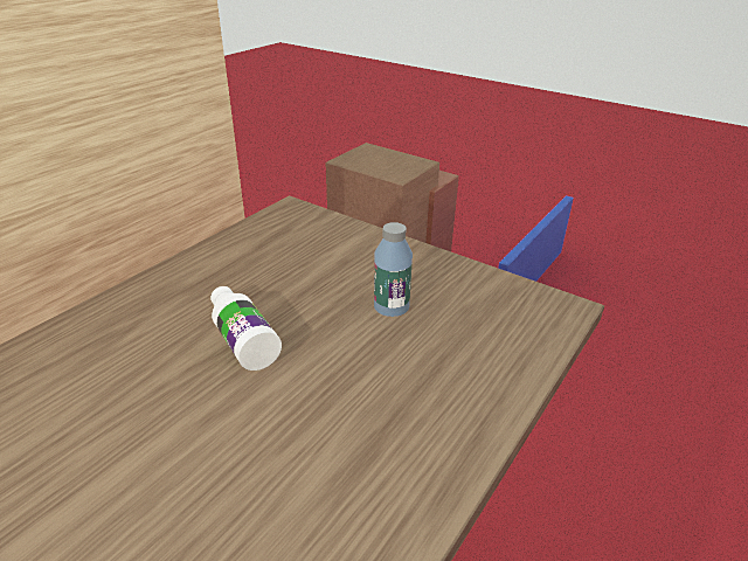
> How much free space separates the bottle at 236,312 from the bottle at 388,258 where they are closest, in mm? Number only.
155
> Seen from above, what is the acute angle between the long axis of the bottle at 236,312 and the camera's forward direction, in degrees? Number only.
33
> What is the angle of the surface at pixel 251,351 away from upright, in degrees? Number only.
0
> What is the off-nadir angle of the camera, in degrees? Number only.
56
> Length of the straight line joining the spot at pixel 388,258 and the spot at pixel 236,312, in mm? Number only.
205
